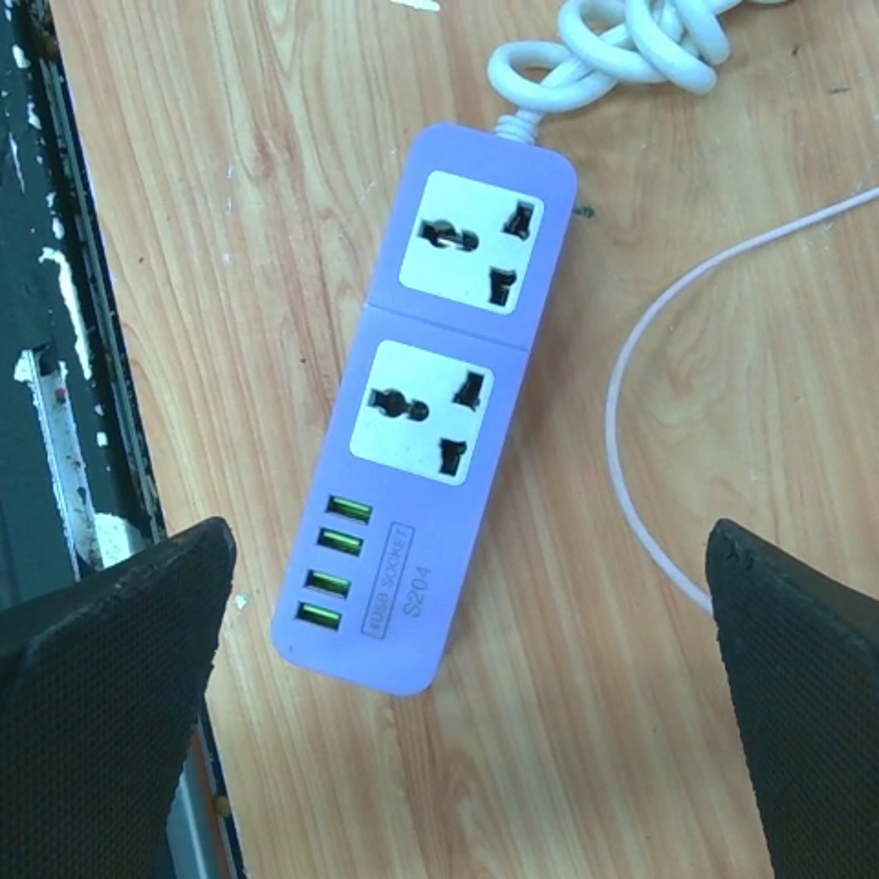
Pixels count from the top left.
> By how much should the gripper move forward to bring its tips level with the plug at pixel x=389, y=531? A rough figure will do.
4 cm
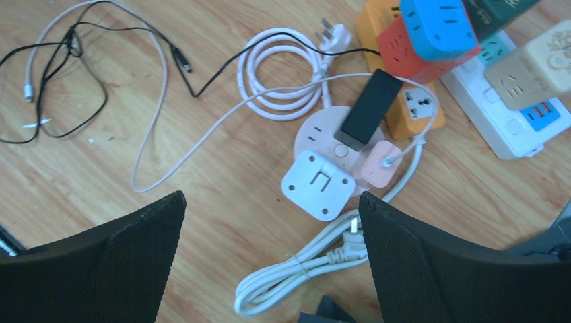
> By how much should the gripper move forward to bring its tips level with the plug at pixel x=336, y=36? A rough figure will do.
24 cm
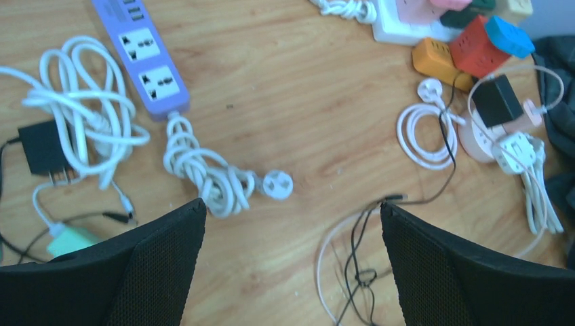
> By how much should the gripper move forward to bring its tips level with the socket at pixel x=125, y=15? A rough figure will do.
25 cm
